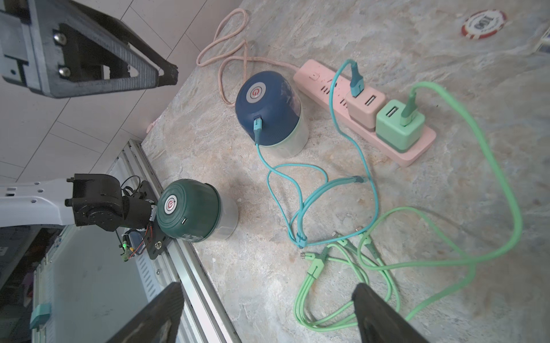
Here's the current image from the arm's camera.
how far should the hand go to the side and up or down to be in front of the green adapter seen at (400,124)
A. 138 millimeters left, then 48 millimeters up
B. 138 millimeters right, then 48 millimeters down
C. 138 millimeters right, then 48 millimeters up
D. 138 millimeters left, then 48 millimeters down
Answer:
C
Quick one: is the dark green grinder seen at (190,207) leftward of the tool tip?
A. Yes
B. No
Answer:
A
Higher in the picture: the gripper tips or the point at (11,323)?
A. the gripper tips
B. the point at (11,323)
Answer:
A
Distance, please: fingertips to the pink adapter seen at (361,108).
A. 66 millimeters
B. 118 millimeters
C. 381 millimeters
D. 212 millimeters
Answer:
D
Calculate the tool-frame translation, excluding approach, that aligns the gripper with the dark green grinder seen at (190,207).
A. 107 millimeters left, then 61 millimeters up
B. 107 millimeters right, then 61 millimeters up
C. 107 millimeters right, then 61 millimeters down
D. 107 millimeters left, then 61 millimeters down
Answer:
D
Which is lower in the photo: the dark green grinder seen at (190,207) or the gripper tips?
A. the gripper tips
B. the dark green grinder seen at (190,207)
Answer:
A
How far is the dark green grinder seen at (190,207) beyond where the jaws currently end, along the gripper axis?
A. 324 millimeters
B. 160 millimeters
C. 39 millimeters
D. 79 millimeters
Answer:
B
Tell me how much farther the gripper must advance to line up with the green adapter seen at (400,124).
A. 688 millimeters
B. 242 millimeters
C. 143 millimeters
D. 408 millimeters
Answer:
C
